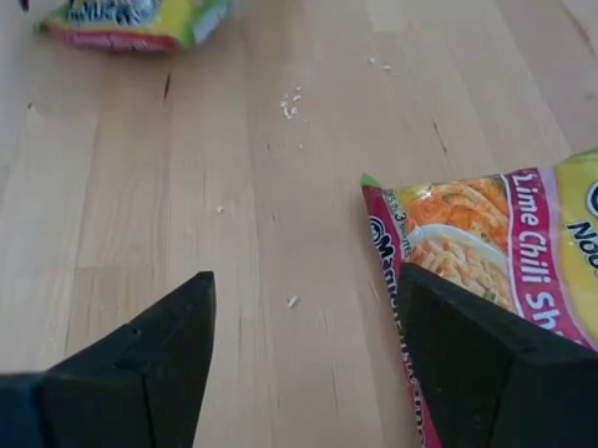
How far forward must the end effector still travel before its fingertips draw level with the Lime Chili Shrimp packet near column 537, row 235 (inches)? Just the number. 2.1
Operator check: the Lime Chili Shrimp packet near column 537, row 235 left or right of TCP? right
